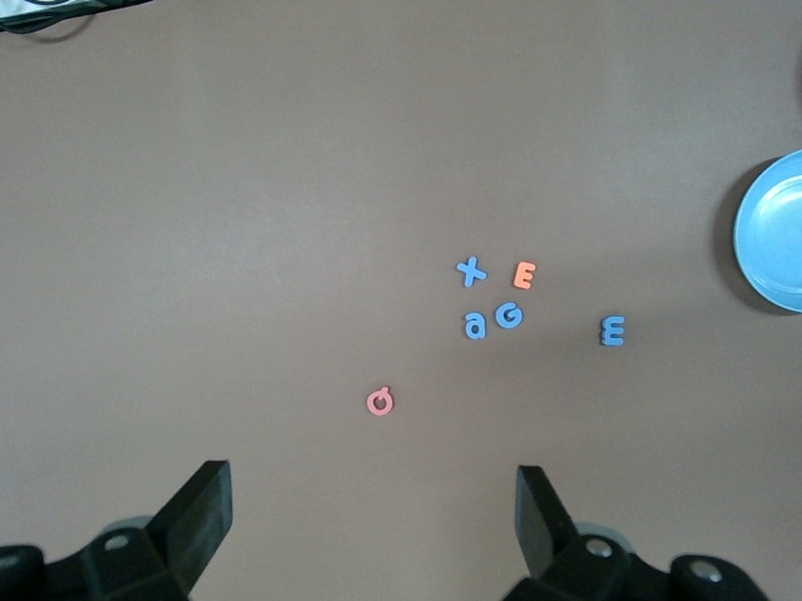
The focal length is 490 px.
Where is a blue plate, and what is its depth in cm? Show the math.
Location: (770, 213)
Edges: (768, 168), (768, 298)
Size in pixels = 298 − 168 = 130 px
True size ≈ 15.7 cm
Depth = focal length × true size / size in pixels = 490 × 15.7 / 130 = 59.2 cm
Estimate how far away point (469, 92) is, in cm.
59.6
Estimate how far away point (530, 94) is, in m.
0.59
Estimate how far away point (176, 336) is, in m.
0.64
